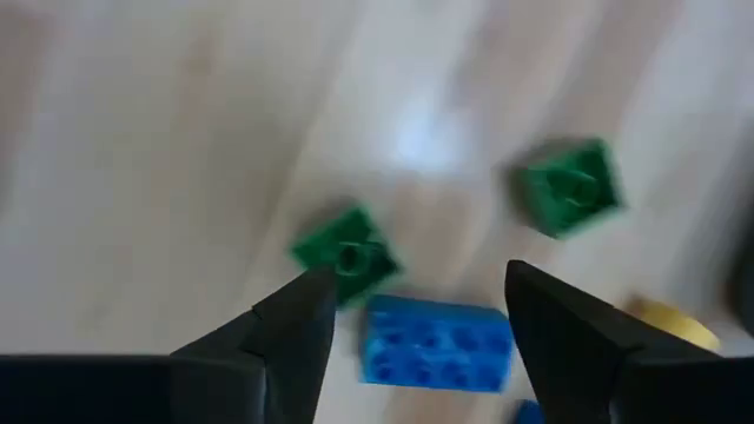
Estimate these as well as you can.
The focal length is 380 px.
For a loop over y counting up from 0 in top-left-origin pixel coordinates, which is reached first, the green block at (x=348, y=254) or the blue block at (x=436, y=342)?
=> the green block
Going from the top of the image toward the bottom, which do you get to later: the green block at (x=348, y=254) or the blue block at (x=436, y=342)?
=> the blue block
